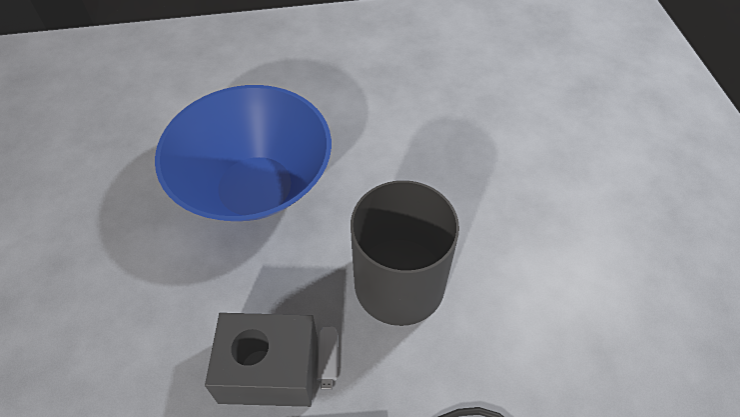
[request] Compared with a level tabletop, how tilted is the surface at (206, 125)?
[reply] about 57 deg
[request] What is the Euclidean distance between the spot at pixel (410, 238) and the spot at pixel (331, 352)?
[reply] about 109 millimeters
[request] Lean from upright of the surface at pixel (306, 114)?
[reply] about 30 deg
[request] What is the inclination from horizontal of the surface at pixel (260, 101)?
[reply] about 59 deg
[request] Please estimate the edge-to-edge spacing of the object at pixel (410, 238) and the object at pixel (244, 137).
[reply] about 48 millimeters
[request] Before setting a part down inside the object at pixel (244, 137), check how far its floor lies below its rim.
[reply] about 53 millimeters
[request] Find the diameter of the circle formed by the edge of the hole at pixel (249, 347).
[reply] about 25 millimeters
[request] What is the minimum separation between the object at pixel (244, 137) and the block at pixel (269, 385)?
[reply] about 66 millimeters
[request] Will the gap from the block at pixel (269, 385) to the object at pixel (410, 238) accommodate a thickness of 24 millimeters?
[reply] yes
